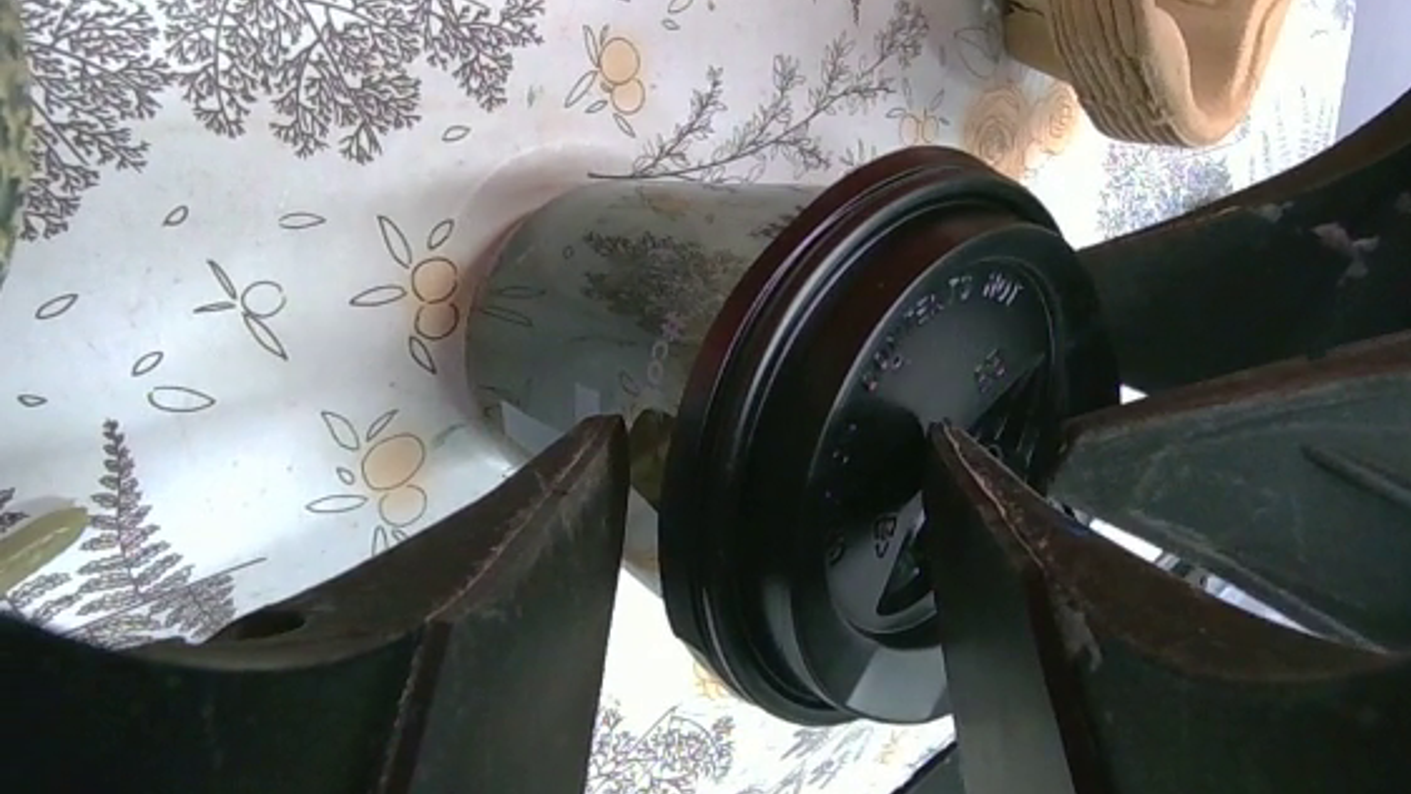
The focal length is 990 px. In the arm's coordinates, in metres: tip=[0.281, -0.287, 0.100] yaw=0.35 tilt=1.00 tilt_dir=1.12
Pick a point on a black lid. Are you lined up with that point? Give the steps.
Black lid: at (922, 297)
Going straight down, the gripper lands at: (774, 444)
Error right in the picture: about 0.003 m
Error up in the picture: about 0.026 m
Picture right, in the arm's axes = (cos(yaw), sin(yaw)) = (cos(0.35), sin(0.35)) = (0.939, 0.343)
Picture up, in the arm's axes = (-sin(yaw), cos(yaw)) = (-0.343, 0.939)
Move = error right * picture right + error up * picture up = 0.003 * (0.939, 0.343) + 0.026 * (-0.343, 0.939) = (-0.006, 0.025) m
Goal = tip + move = (0.281, -0.287) + (-0.006, 0.025) = (0.275, -0.262) m
Length of the move = sqrt((-0.006)^2 + 0.025^2) = 0.026 m
Lined up (within 0.02 m)? 0.026 >= 0.02, so no
